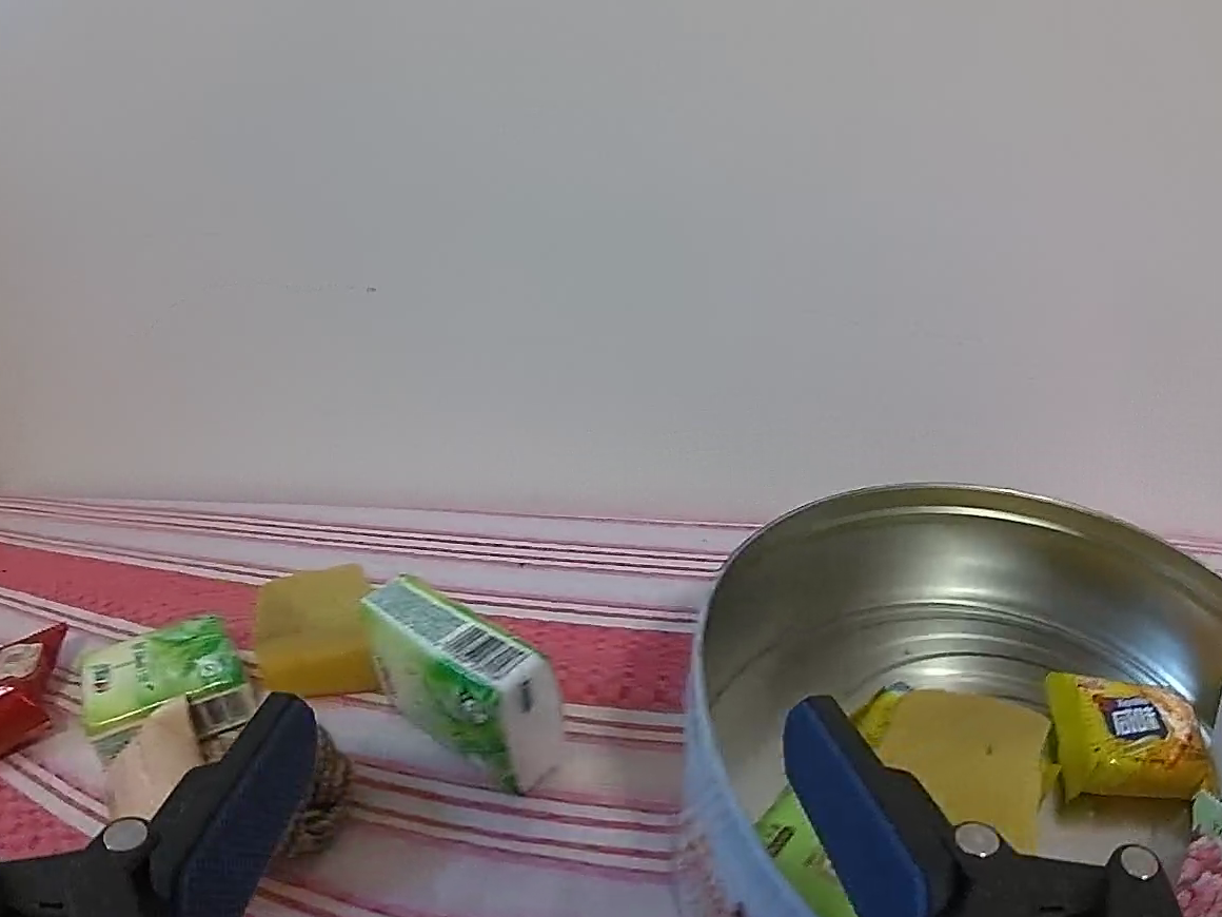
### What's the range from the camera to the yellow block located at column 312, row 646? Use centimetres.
Maybe 22.8 cm.

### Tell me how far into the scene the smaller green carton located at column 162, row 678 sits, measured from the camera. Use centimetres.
I'd say 20.1 cm.

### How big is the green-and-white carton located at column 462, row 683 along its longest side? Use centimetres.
I make the green-and-white carton located at column 462, row 683 about 7.8 cm.

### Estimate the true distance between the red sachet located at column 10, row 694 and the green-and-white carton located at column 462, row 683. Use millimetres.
192 mm

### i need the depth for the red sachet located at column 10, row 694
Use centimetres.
The camera is 18.8 cm from the red sachet located at column 10, row 694.

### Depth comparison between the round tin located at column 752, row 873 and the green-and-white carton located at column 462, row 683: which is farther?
That would be the green-and-white carton.

